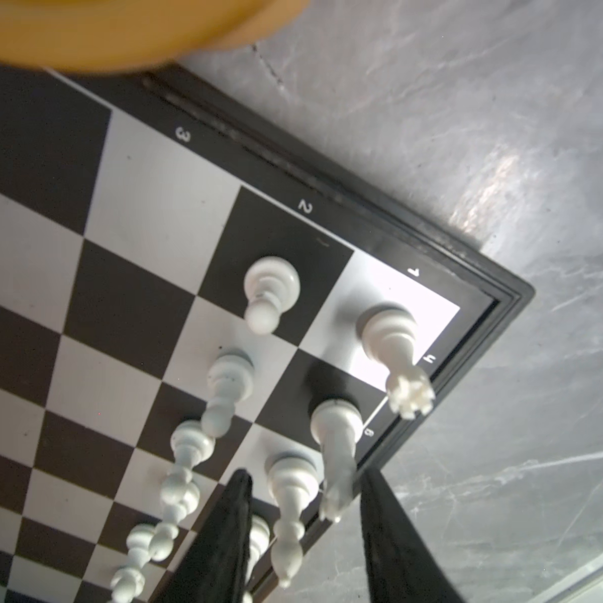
how far to strafe and how far to raise or lower to aim at the black square at (32, 130)
Answer:
Left 7.1 cm, then up 8.4 cm
What left/right and up/down correction puts the board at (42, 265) dead ahead of the jaws?
Answer:
Left 8.0 cm, then up 4.9 cm
